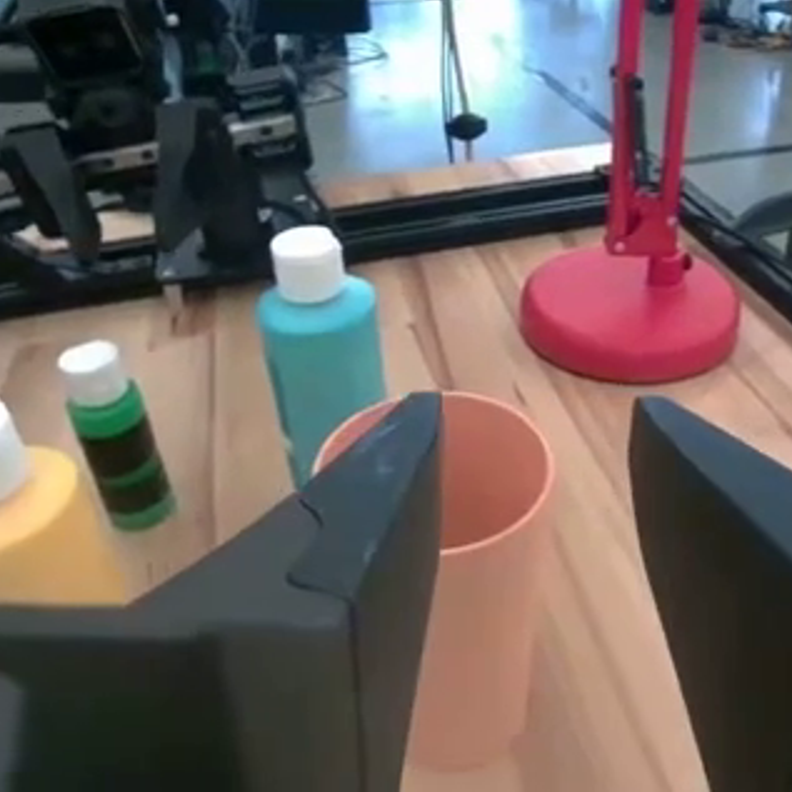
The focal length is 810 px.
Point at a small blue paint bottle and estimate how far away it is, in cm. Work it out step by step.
Pixel: (316, 308)
Edge pixels: (268, 362), (379, 340)
Apparent span = sqrt((379 - 268)^2 + (362 - 340)^2) = 113 px
Real span: about 4.6 cm
Depth = focal length * real span / apparent span = 810 * 4.6 / 113 = 33.0 cm
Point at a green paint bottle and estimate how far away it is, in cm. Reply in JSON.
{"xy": [111, 420], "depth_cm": 38.3}
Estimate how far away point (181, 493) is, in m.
0.440
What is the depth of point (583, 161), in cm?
80.4
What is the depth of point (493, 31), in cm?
477.2
